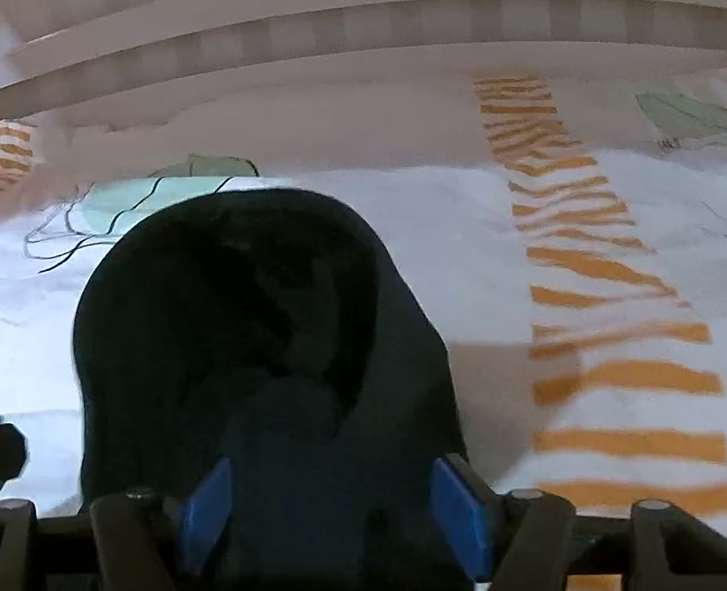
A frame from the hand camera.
**Question:** Looking at this photo, what's the depth of pixel [574, 204]?
**Answer:** 44.9 centimetres

**Question:** Looking at this photo, what's the depth of pixel [201, 233]?
**Answer:** 23.4 centimetres

**Question:** Looking at this photo, what's the depth of pixel [701, 434]?
**Answer:** 22.4 centimetres

